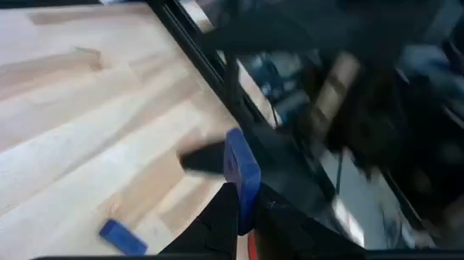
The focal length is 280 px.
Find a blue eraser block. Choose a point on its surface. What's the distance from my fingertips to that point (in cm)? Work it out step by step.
Where the fingertips would meet: pixel (249, 199), depth: about 10.9 cm
Blue eraser block: pixel (115, 233), depth: about 27.4 cm
Forward = object depth - fingertip depth = 27.4 - 10.9 = 16.5 cm
Right of the fingertips: about -11.6 cm
Down from the fingertips: about 6.1 cm
Total distance = sqrt(forward^2 + right^2 + down^2) = sqrt(16.5^2 + (-11.6)^2 + 6.1^2) = 21.1 cm
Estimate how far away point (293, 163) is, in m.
0.179
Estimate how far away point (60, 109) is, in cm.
29.6
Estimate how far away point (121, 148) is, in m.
0.331
